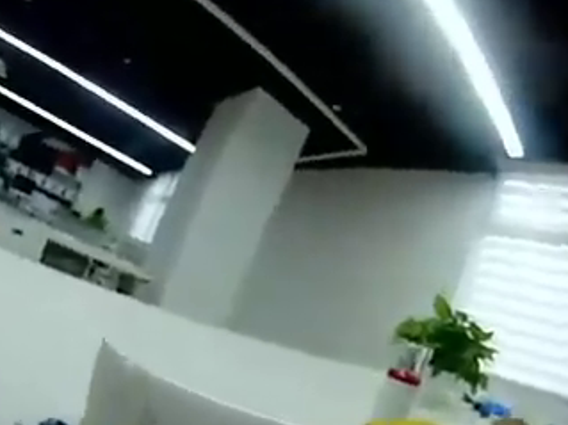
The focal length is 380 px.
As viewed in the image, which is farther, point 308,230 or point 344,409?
point 308,230

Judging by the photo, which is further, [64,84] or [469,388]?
[64,84]

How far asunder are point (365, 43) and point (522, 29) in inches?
42.27

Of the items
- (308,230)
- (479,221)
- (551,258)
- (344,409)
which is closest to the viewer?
(344,409)

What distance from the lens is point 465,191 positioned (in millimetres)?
2912

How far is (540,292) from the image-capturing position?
213.0 centimetres

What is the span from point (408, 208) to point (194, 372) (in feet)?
9.697

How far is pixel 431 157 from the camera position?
10.700ft

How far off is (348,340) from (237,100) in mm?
2358

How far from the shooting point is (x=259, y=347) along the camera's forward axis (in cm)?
110.3

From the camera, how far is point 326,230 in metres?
3.748

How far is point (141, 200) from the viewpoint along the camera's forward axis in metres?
5.376

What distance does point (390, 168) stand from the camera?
3.586 metres

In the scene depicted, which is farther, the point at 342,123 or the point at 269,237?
the point at 269,237

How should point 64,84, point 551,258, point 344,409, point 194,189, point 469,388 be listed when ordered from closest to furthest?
point 344,409 → point 469,388 → point 551,258 → point 194,189 → point 64,84

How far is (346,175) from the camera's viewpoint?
12.948 feet

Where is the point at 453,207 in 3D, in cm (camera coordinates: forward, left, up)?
(292.7, -139.8, 7.1)

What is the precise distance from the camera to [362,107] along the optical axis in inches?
121.80

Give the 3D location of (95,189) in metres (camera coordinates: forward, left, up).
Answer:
(5.123, 2.820, 0.428)

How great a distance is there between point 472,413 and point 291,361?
70.9 centimetres

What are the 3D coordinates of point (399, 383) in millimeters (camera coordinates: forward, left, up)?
(385, -129, -195)

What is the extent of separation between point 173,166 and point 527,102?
178.66 inches

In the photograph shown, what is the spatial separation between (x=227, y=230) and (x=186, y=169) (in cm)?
77.6
